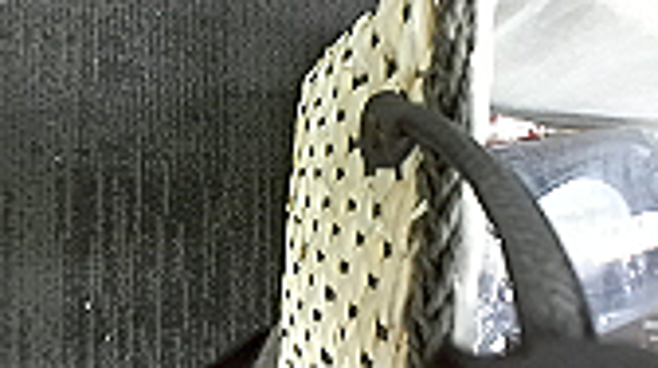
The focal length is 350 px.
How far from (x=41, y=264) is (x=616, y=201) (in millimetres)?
432

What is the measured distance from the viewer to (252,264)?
26.1 cm

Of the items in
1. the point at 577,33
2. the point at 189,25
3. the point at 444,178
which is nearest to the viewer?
the point at 444,178

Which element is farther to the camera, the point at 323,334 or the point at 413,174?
the point at 323,334

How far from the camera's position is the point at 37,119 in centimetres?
21.5

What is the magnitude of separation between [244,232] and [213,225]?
23mm

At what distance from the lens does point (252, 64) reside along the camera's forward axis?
0.856 feet

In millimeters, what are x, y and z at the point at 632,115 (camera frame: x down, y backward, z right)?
(-62, -274, 242)

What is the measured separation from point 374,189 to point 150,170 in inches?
6.49

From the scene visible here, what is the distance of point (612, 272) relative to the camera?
0.914 feet

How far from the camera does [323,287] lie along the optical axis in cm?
19.1

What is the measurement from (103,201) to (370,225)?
181mm

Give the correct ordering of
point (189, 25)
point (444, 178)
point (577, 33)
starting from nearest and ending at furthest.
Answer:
point (444, 178) → point (577, 33) → point (189, 25)

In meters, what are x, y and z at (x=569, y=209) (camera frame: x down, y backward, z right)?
(0.013, -0.277, 0.195)

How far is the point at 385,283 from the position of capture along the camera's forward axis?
133 mm

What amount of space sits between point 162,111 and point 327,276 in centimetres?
15.9

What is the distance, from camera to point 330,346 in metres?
0.175

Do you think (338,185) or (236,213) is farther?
(236,213)

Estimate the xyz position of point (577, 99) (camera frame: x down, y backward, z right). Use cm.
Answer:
(-6.7, -24.9, 18.0)

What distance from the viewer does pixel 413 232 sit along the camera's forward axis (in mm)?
120

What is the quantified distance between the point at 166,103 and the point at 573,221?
0.321 m

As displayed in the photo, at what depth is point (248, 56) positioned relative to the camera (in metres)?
0.260
